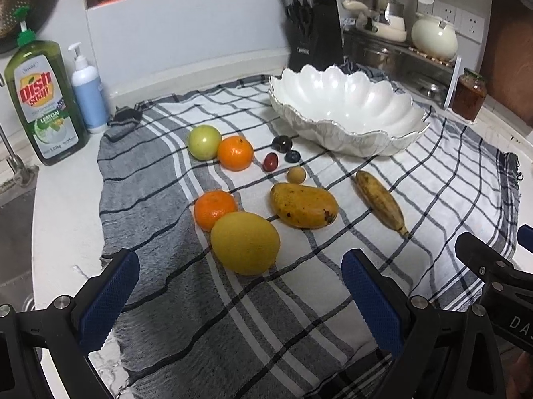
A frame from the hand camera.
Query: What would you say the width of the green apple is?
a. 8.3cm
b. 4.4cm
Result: b.
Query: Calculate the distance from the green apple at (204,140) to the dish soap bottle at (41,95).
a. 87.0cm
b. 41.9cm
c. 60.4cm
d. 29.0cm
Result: d.
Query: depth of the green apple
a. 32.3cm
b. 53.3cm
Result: a.
